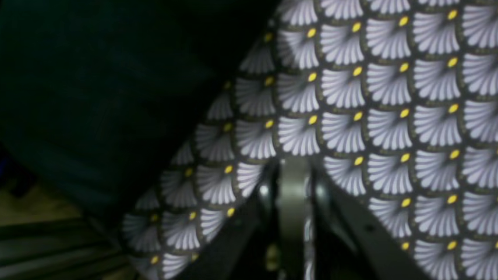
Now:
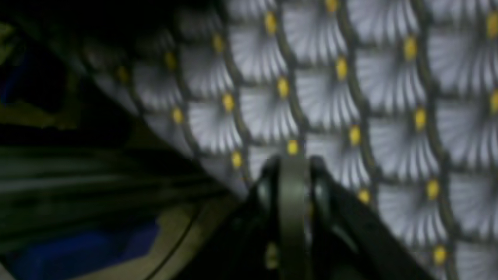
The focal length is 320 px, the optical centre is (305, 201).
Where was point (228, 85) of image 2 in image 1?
[192, 246]
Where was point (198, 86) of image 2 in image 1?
[169, 241]
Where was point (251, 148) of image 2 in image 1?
out of view
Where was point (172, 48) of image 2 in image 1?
[153, 211]
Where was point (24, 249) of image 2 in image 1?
out of view
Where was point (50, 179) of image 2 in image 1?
[11, 263]
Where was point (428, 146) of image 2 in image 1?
out of view
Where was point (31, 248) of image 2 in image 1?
out of view
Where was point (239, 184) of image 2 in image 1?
out of view
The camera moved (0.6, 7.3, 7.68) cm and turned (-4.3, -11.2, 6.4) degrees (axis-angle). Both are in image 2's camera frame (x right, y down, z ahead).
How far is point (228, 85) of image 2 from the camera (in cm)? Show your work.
Same point in image 1: (192, 246)
Lens distortion: small
With the camera's turn undone = (192, 246) rotated by (4.3, 11.2, -6.4) degrees = (263, 228)
Parallax in y = 228 - 85 = 143 px
Pixels from centre = 228 - 201 = 27 px
Depth = (focal length * move down - pixels from centre * move ahead) / parallax = (320 * 7.3 - 27 * 7.68) / 143 = (2336 - 207.36) / 143 = 2128.64 / 143 = 14.9 cm
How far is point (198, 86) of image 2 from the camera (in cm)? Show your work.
Same point in image 1: (169, 241)
Lens distortion: small
With the camera's turn undone = (169, 241) rotated by (4.3, 11.2, -6.4) degrees = (242, 226)
Parallax in y = 226 - 86 = 140 px
Pixels from centre = 226 - 201 = 25 px
Depth = (focal length * move down - pixels from centre * move ahead) / parallax = (320 * 7.3 - 25 * 7.68) / 140 = (2336 - 192) / 140 = 2144 / 140 = 15.3 cm
